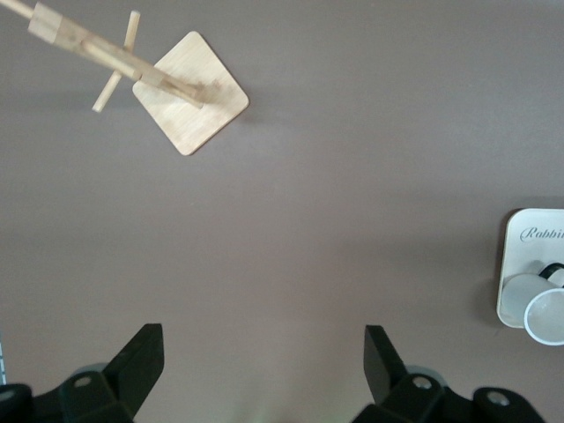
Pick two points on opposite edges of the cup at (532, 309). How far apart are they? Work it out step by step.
Real span: about 10.7 cm
Edges: (532, 274), (532, 337)
Span in the image = 337 - 274 = 63 px
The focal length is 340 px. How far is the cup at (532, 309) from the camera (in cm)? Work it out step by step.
Distance from the camera = focal length * real span / span in the image = 340 * 10.7 / 63 = 57.7 cm
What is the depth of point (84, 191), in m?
0.68
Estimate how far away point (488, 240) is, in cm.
61.0
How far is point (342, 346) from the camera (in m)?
0.67
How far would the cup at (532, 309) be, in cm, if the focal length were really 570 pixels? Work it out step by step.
Distance from the camera = focal length * real span / span in the image = 570 * 10.7 / 63 = 96.8 cm
